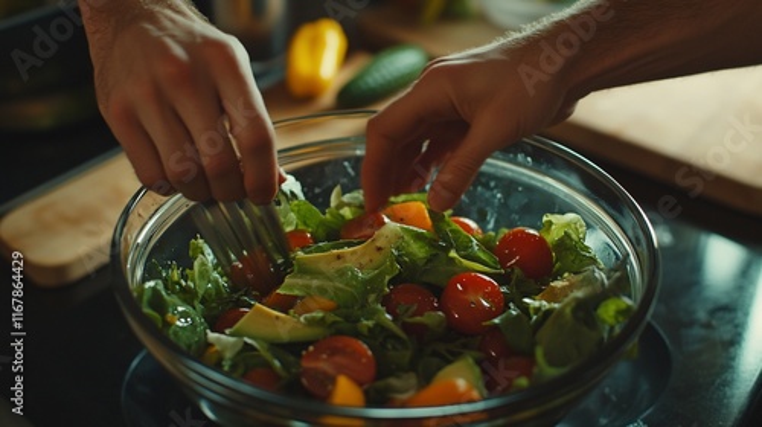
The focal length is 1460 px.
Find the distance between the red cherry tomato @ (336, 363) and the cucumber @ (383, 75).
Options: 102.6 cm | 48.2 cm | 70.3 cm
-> 48.2 cm
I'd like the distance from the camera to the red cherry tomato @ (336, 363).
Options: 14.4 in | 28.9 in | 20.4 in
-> 28.9 in
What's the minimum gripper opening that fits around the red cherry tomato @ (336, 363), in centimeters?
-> 2.9 cm
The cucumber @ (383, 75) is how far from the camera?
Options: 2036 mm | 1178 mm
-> 1178 mm
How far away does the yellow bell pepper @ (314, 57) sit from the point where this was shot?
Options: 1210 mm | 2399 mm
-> 1210 mm
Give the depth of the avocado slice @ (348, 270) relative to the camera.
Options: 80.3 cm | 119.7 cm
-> 80.3 cm
